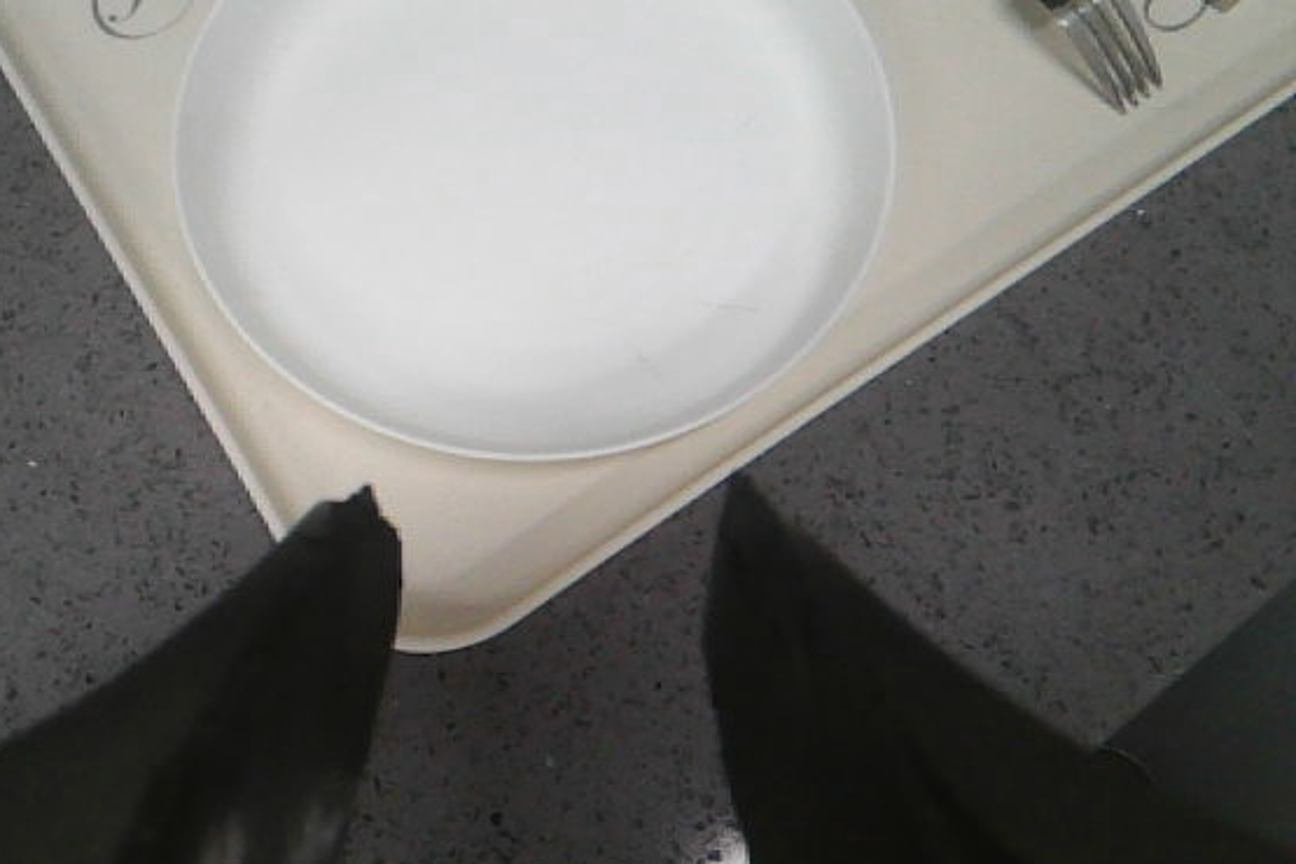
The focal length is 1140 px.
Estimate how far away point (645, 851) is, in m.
0.24
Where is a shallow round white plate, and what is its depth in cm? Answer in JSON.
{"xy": [535, 122], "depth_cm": 31.7}
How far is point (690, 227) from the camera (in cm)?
30.3
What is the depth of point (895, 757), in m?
0.08
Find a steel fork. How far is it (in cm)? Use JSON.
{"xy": [1091, 5], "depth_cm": 32.1}
